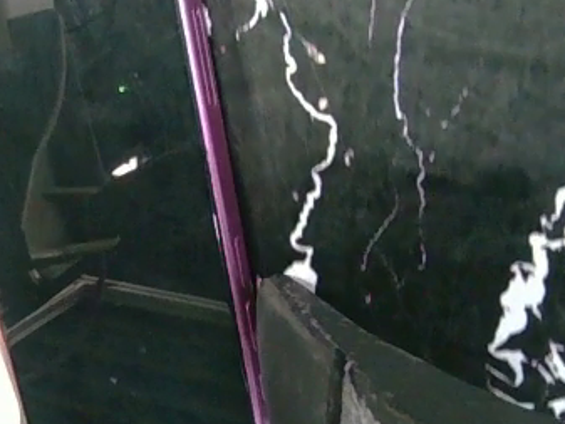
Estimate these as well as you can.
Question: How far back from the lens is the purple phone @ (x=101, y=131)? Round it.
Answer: Close to 15 centimetres.

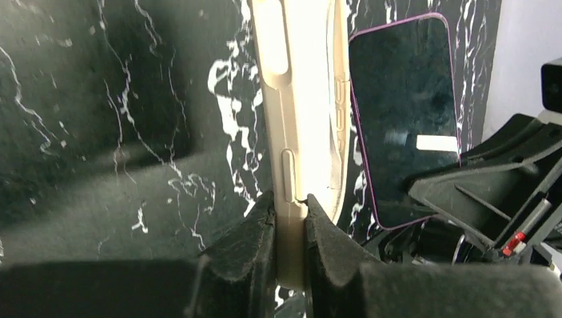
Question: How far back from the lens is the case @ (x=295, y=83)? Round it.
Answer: Close to 10 centimetres.

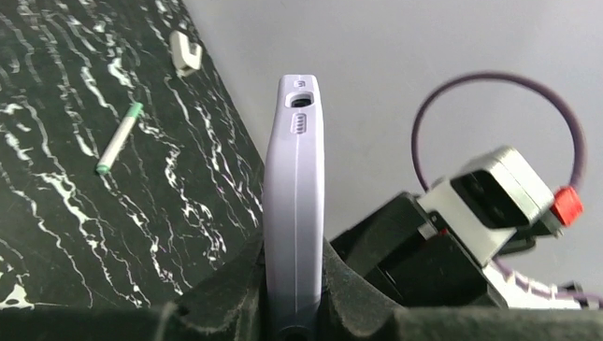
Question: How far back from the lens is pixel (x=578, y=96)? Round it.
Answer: Close to 62 centimetres.

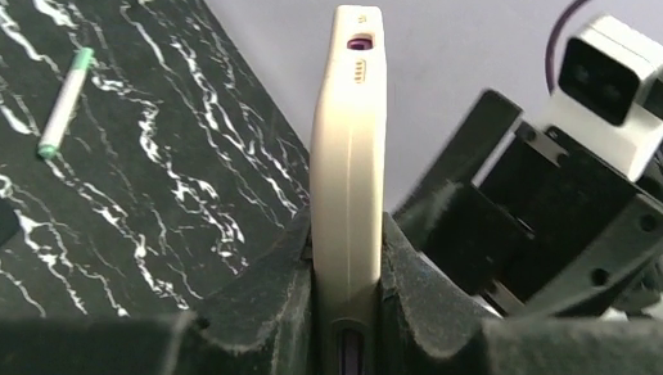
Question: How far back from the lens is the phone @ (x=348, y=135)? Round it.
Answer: Close to 9 centimetres.

